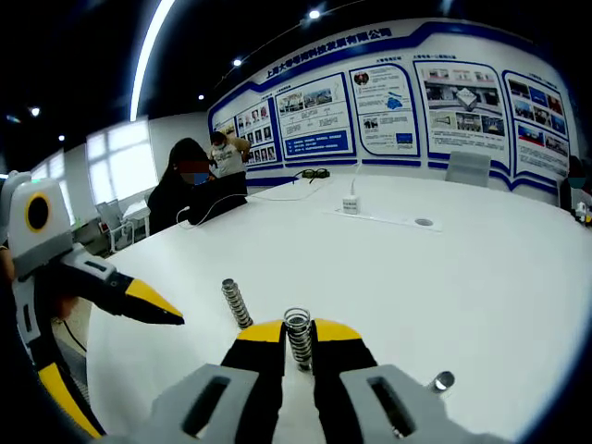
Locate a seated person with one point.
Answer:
(190, 190)

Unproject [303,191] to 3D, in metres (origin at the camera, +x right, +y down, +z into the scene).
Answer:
(0.017, -0.141, 0.741)

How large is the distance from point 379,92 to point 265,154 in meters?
2.147

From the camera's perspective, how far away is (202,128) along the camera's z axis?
3.937 meters

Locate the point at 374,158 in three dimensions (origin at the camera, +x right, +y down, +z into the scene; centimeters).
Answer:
(85.4, -80.1, 200.9)

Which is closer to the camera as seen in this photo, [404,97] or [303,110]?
[404,97]

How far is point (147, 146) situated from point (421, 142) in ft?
16.314

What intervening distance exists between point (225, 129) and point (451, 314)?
450.5 centimetres

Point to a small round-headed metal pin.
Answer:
(444, 379)

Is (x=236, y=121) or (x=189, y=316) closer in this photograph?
(x=189, y=316)

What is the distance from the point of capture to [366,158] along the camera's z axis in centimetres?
206.6

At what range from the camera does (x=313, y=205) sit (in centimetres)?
55.1

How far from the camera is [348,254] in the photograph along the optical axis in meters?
0.286

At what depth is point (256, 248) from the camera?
348 mm

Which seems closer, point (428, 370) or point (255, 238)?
point (428, 370)

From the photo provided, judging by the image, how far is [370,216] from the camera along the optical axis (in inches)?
16.24

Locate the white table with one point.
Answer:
(481,278)

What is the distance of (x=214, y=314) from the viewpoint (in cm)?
19.6

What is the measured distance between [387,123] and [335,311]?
2.151 meters

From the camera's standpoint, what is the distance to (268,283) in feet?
0.812

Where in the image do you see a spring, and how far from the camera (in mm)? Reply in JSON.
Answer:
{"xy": [298, 341], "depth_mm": 111}
